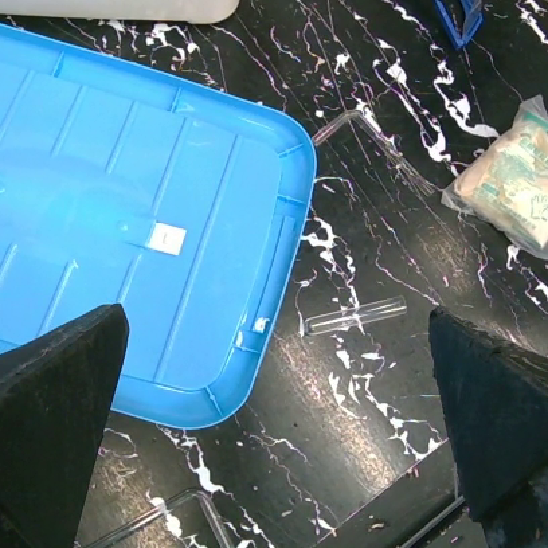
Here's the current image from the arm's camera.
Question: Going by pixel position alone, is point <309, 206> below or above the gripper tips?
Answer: Above.

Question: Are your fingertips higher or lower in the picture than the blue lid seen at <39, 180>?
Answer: Lower.

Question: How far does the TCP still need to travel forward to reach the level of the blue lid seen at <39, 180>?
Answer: 7.7 in.

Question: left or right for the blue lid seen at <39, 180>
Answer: Left.

